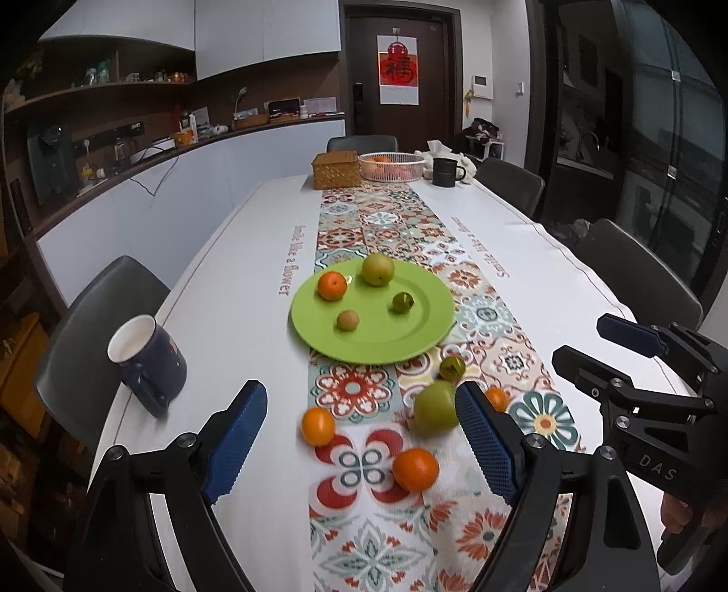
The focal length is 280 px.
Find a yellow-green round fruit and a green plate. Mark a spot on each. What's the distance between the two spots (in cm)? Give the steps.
Yellow-green round fruit: pixel (377, 268), depth ~ 40.0 cm
Green plate: pixel (385, 336), depth ~ 34.7 cm
Gap in the image plane ~ 9.3 cm
Depth gap = 40.0 - 34.7 = 5.3 cm
Total distance = sqrt(gap in the image plane**2 + depth gap**2) = sqrt(9.3**2 + 5.3**2) = 10.7 cm
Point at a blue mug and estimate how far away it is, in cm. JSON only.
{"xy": [153, 364], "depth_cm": 24.4}
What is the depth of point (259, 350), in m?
0.342
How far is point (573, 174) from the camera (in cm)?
152.8
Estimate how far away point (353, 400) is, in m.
0.283
